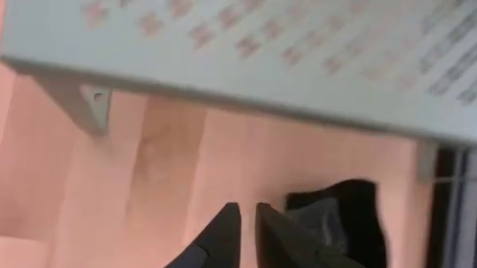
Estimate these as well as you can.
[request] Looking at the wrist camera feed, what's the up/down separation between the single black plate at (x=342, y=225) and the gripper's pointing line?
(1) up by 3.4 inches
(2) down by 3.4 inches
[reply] 2
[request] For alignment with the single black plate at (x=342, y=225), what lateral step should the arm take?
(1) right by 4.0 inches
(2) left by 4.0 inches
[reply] 1
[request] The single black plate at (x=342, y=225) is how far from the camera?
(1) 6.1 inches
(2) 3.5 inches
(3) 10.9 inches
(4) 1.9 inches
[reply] 3
